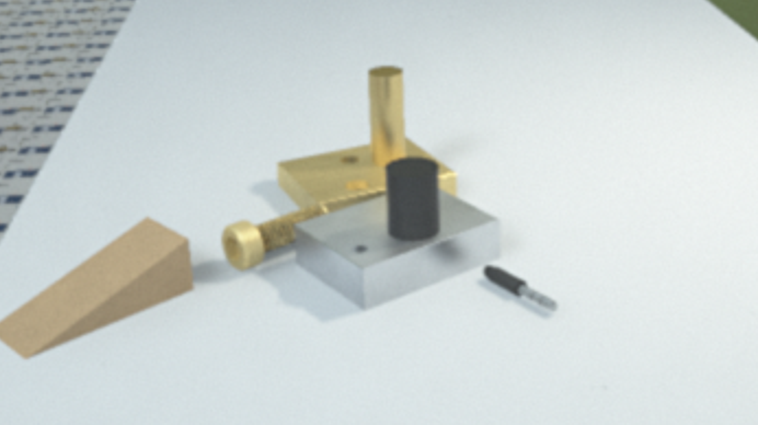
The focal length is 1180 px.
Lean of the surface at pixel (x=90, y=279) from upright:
72 degrees
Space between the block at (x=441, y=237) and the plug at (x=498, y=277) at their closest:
0.014 metres
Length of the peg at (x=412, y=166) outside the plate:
0.043 metres
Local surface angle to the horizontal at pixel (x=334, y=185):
1 degree
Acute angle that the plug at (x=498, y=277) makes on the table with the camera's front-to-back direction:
35 degrees
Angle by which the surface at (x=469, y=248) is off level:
90 degrees
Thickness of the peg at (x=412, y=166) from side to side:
0.034 metres
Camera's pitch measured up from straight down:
65 degrees
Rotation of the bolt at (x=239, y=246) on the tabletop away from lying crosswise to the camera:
39 degrees
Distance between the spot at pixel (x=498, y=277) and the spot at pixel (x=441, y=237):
0.043 metres
